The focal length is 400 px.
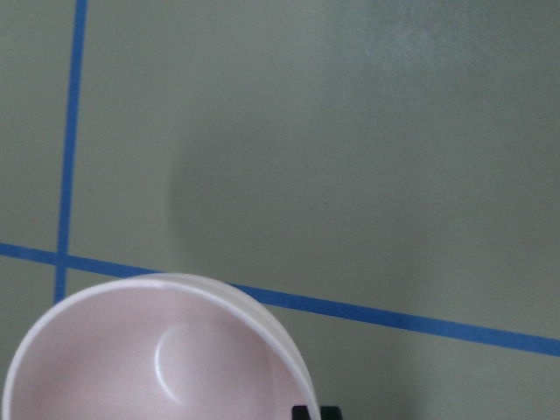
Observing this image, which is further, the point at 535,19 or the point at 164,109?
the point at 164,109

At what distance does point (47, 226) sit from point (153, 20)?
0.615 feet

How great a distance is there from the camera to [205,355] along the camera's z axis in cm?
20.5

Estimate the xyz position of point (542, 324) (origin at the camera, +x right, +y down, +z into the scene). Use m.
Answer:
(0.165, 0.073, 0.254)

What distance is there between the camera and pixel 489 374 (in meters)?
0.26

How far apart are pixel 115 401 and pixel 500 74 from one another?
0.942ft

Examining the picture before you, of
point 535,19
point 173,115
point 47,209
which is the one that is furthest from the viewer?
point 47,209

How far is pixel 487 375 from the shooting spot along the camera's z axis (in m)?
0.26

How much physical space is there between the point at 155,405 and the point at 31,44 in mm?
307

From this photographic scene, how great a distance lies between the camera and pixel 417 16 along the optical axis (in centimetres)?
26.5

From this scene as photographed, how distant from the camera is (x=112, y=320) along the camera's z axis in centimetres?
18.3

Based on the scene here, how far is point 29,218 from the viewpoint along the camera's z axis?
0.34 metres

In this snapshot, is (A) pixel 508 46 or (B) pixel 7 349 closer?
(A) pixel 508 46

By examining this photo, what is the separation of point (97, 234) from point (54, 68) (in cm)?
14.1

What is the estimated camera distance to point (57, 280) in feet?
1.09

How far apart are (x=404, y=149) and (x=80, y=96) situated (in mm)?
255

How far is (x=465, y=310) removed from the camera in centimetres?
26.4

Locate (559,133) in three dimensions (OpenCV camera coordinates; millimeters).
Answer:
(173, -46, 248)

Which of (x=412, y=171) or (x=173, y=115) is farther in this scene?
(x=173, y=115)

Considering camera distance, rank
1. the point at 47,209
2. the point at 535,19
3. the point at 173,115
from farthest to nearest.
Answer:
the point at 47,209 > the point at 173,115 > the point at 535,19

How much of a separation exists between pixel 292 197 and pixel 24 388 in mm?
186

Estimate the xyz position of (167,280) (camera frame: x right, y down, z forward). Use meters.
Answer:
(-0.047, 0.030, 0.168)

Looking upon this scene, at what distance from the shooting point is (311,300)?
28.4 centimetres
